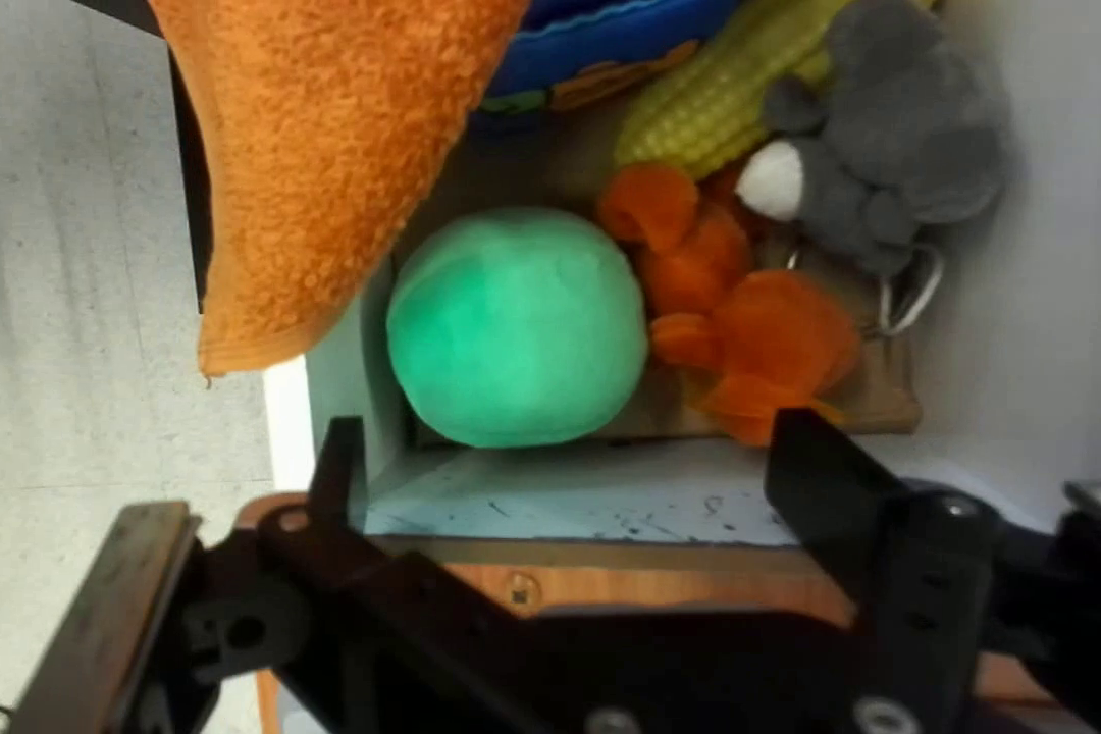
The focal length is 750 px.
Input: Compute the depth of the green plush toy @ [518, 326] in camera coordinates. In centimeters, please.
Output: 18 centimeters from the camera.
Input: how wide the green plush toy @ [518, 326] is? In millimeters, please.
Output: roughly 67 millimeters
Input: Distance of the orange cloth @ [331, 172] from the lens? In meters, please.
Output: Somewhere near 0.13 meters.
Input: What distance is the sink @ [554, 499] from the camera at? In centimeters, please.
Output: Estimated at 18 centimeters.
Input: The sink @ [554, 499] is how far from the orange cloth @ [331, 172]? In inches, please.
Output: It comes to 4 inches.
